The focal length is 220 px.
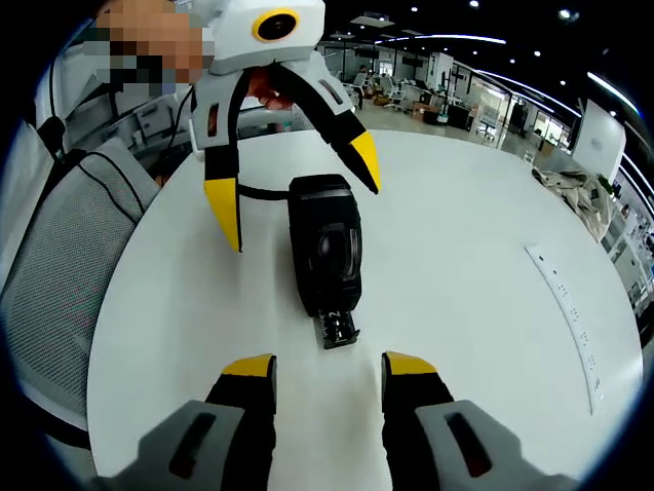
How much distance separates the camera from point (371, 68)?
3.982 meters

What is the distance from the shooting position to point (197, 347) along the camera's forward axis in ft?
0.460

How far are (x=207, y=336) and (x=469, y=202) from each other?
0.381 metres

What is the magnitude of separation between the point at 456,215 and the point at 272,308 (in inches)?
10.24

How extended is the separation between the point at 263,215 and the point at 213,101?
0.162m

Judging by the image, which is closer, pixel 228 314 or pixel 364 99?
pixel 228 314

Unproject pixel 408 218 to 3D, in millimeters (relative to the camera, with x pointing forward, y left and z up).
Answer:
(252, -99, 34)

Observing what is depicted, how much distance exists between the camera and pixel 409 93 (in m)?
3.809

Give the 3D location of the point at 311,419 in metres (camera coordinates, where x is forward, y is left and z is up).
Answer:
(0.110, 0.011, -0.115)

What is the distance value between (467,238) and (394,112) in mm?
4906

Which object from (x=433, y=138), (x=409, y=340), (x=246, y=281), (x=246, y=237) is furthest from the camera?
(x=433, y=138)

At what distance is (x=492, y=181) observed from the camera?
0.358m

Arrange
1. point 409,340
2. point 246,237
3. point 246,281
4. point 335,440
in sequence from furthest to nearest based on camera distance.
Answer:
point 246,237 > point 246,281 > point 409,340 > point 335,440

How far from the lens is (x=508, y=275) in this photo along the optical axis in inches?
7.46

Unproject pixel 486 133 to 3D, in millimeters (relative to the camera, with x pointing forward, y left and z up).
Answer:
(3554, -3685, 2677)

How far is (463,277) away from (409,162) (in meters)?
0.260

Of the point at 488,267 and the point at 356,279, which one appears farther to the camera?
the point at 488,267

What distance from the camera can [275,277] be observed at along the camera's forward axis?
191 millimetres

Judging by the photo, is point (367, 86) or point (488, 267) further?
point (367, 86)

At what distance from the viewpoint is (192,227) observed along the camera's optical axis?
0.240m

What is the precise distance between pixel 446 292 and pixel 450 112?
508.2 cm

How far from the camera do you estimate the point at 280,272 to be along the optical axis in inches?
7.69

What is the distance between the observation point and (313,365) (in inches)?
5.45
